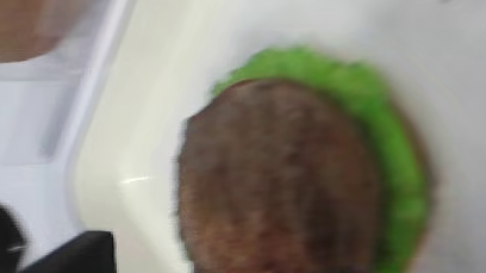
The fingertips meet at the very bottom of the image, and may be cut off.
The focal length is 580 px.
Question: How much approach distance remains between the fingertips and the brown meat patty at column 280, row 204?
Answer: 2.2 in

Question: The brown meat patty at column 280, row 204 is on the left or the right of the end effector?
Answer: left

